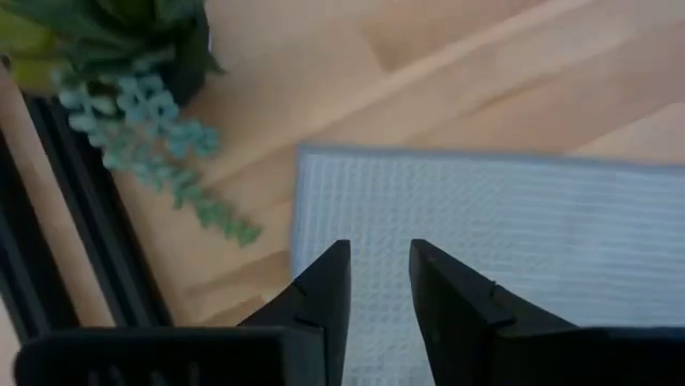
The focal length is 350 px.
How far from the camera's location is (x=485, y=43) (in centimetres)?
21.7

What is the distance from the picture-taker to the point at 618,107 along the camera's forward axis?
0.701 ft

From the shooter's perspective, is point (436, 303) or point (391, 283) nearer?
point (436, 303)

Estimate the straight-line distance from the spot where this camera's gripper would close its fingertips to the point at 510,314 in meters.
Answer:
0.052

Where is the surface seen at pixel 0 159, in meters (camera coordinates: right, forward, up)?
(-0.212, 0.211, 0.022)

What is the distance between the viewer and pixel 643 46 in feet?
0.703

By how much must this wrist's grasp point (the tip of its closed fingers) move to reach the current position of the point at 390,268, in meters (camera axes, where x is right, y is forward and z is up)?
(0.018, 0.105, -0.026)

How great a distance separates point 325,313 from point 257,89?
18.6cm

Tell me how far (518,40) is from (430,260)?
7.59 inches

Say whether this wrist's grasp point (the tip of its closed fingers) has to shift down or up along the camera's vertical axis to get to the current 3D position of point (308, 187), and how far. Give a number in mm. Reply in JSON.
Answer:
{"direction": "up", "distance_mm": 25}

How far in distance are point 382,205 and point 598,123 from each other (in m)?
0.144

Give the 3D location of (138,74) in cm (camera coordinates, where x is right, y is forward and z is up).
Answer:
(-9.2, 15.2, 5.4)

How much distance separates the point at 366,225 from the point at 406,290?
0.047 meters

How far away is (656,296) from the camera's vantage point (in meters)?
0.210

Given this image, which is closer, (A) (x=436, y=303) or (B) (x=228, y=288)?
(A) (x=436, y=303)

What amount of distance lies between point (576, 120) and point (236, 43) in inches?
8.66

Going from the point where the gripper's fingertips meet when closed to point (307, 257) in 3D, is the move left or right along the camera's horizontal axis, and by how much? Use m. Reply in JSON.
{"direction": "left", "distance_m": 0.034}

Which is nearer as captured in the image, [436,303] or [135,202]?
[436,303]

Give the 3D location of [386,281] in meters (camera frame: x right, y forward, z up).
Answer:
(0.026, 0.214, -0.053)

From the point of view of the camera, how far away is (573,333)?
38 millimetres

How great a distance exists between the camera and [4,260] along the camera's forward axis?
0.657ft

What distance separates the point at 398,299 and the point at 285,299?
16.0 centimetres

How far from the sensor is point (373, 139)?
0.217 metres

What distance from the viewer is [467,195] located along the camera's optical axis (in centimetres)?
21.5

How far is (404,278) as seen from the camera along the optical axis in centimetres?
21.4
